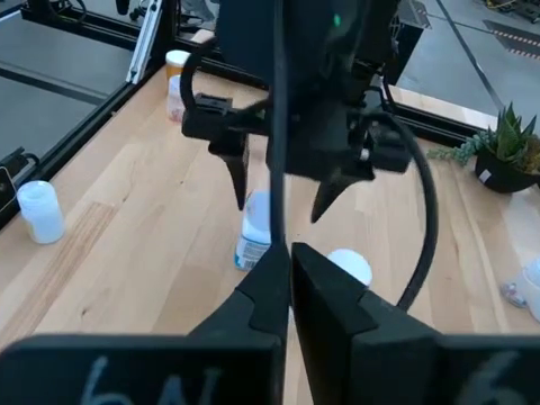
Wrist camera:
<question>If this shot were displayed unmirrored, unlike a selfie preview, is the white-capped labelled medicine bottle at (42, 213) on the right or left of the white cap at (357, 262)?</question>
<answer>left</answer>
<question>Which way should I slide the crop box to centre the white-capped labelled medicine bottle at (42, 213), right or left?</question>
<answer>left</answer>
